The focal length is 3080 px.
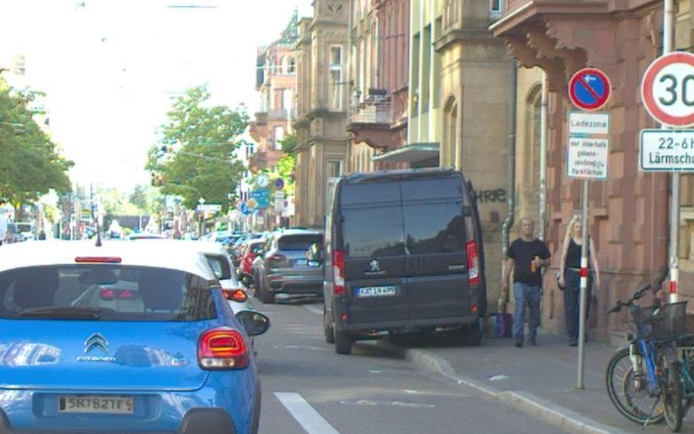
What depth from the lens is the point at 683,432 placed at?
78.9 feet

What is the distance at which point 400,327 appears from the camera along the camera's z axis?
42431 mm

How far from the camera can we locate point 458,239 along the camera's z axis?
42384mm

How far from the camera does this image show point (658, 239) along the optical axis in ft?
137

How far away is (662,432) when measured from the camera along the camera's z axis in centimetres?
2408

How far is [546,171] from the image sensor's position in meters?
54.8

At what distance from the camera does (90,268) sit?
15608 mm
